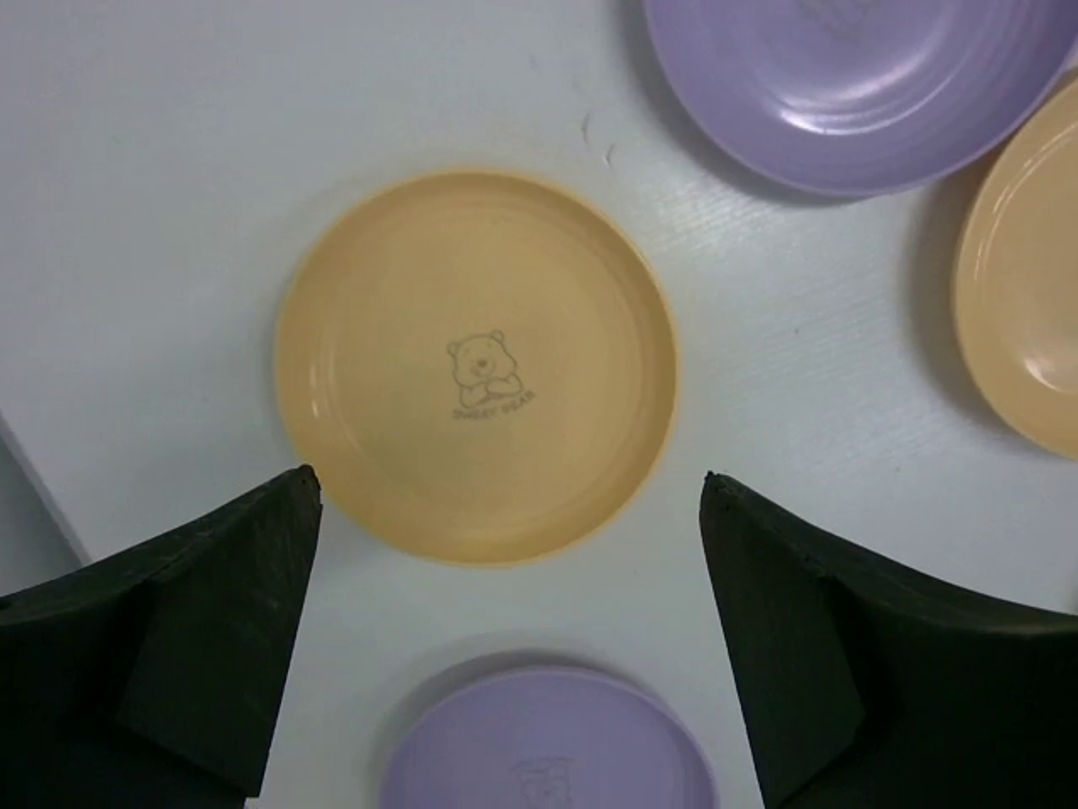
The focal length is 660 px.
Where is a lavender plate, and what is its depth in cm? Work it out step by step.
Position in the image: (544, 737)
Endpoints: (405, 738), (691, 738)
Span in the image = 691 - 405 = 286 px
True span ≈ 16.6 cm
Depth = focal length · true span / span in the image = 660 · 16.6 / 286 = 38.3 cm
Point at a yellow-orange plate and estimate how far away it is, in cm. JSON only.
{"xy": [1016, 278], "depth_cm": 32.6}
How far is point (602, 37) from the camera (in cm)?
30.8
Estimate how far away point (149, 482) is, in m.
0.363
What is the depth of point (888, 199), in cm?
32.2
